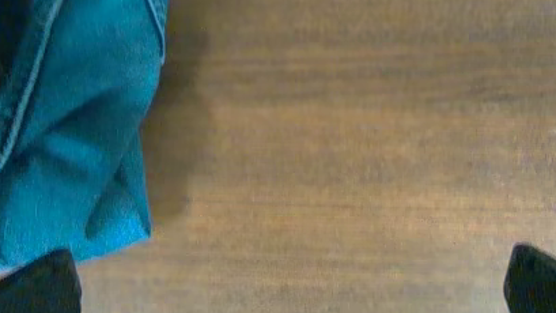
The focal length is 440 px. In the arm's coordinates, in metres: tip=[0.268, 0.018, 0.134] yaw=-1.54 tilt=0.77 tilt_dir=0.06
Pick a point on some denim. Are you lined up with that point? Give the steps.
Denim: at (6, 183)
Spot straight below the gripper: (300, 263)
Offset right in the picture ≈ -0.127 m
Offset up in the picture ≈ 0.032 m
Picture right, in the arm's axes = (cos(yaw), sin(yaw)) = (cos(-1.54), sin(-1.54)) = (0.031, -1.000)
Picture up, in the arm's axes = (-sin(yaw), cos(yaw)) = (1.000, 0.031)
Move = offset right × picture right + offset up × picture up = -0.127 × (0.031, -1.000) + 0.032 × (1.000, 0.031) = (0.028, 0.128) m
Goal = tip + move = (0.268, 0.018) + (0.028, 0.128) = (0.296, 0.146) m
Distance to move = √(0.028² + 0.128²) = 0.131 m
Lined up (within 0.02 m)? 0.131 ≥ 0.02, so no
